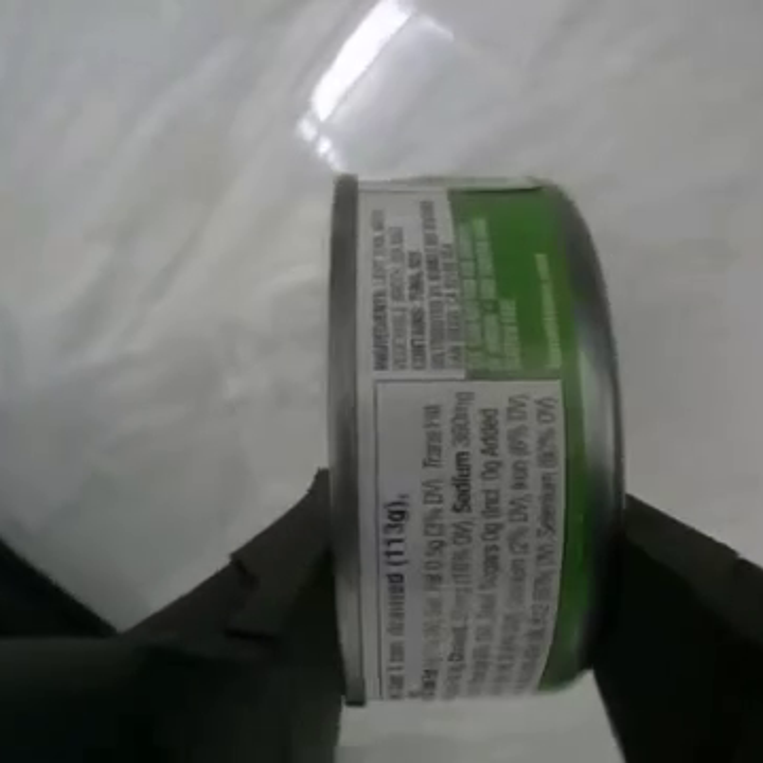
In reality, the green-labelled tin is 33 mm wide.
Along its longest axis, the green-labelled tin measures 67 mm.
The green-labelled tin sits 78 mm from the camera.
